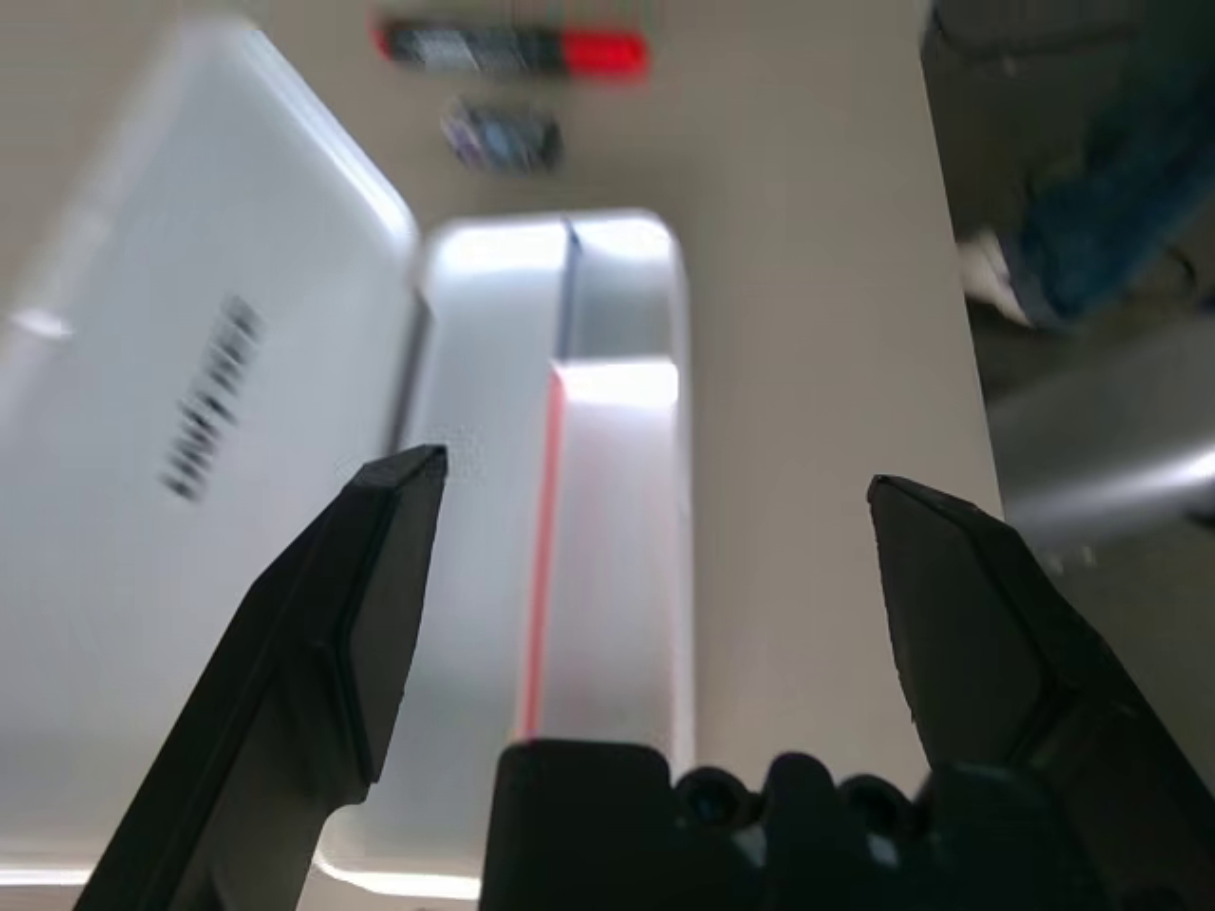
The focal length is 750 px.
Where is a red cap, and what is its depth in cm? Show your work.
Pixel: (606, 54)
Edge pixels: (562, 54), (646, 54)
Size in the image = 646 - 562 = 84 px
Physical size ≈ 3.5 cm
Distance from the camera = focal length × physical size / size in the image = 750 × 3.5 / 84 = 31.2 cm
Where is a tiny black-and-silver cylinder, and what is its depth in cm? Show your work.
Pixel: (502, 135)
Edge pixels: (444, 135), (563, 142)
Size in the image = √((563 - 444)² + (142 - 135)²) = 119 px
Physical size ≈ 4.8 cm
Distance from the camera = focal length × physical size / size in the image = 750 × 4.8 / 119 = 30.3 cm
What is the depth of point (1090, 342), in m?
1.114
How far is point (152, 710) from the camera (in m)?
0.149
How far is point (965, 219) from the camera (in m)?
1.272
